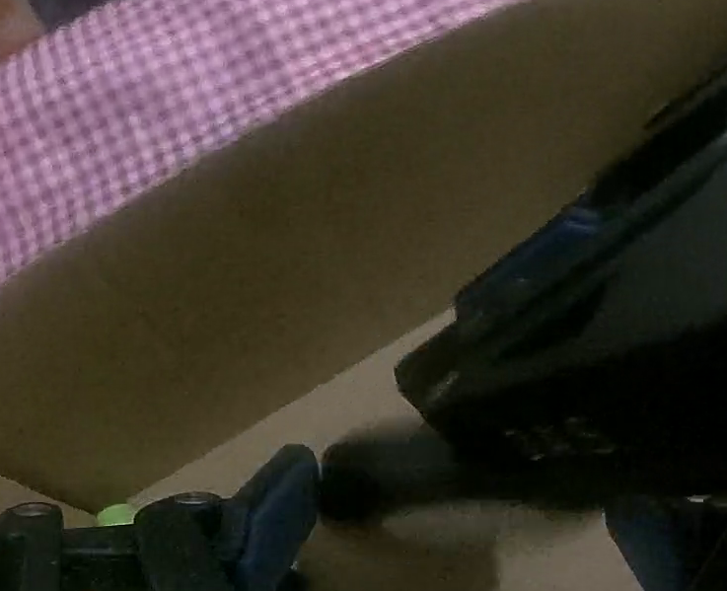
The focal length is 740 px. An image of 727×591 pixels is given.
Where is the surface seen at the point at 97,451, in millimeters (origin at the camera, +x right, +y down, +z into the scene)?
(-76, 43, 197)

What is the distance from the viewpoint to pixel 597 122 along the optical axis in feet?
0.673

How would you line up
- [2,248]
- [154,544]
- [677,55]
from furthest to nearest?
1. [2,248]
2. [677,55]
3. [154,544]

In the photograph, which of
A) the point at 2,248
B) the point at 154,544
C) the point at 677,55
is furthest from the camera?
the point at 2,248

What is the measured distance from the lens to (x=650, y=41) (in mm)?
188

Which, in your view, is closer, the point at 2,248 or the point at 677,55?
the point at 677,55

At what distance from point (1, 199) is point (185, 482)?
161mm

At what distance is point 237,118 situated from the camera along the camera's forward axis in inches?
12.20

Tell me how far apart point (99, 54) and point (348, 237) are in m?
0.191

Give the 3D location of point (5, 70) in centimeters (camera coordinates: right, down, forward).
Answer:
(-17.2, -10.4, 30.9)

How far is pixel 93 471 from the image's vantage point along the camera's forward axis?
203 mm

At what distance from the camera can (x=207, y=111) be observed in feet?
1.017

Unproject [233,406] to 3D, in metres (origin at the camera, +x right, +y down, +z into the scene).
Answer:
(-0.039, 0.033, 0.217)

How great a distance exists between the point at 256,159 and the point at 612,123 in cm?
11.3

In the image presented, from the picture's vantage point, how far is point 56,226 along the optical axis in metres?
0.297

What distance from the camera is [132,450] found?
0.674 ft

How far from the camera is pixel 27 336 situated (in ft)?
0.509

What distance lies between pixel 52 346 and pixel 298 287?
0.215 ft

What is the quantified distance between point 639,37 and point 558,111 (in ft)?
0.104

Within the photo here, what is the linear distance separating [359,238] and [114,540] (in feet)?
0.372

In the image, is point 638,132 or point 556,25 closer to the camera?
point 556,25

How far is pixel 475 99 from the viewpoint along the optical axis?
0.174 metres

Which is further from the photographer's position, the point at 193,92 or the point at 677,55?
the point at 193,92
